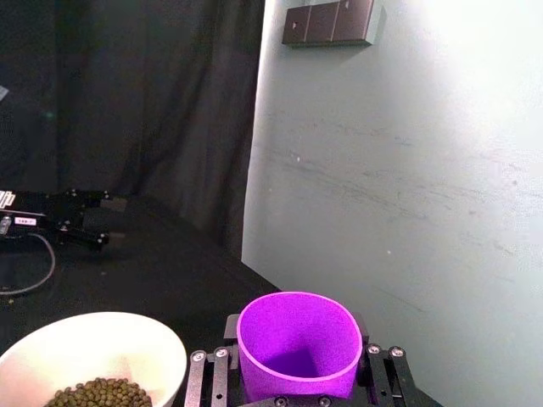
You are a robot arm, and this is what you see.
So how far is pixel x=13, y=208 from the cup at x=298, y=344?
405 mm
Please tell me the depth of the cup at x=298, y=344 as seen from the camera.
161 mm
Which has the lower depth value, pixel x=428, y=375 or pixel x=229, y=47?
pixel x=428, y=375
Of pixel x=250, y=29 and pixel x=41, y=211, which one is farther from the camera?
pixel x=250, y=29
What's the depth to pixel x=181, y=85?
900 mm
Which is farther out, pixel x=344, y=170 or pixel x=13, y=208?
pixel x=344, y=170
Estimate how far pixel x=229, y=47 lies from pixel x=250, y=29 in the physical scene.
75 mm
